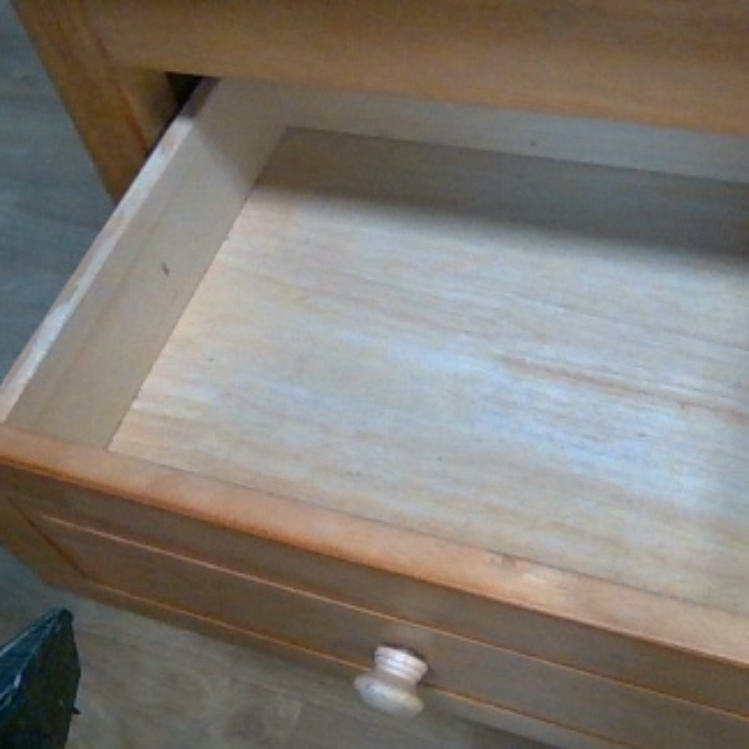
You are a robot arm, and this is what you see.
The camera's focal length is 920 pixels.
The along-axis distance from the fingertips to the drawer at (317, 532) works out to 5.4 in.
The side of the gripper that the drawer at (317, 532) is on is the left.
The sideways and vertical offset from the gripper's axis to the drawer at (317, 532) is 0.8 in left and 3.5 in down.
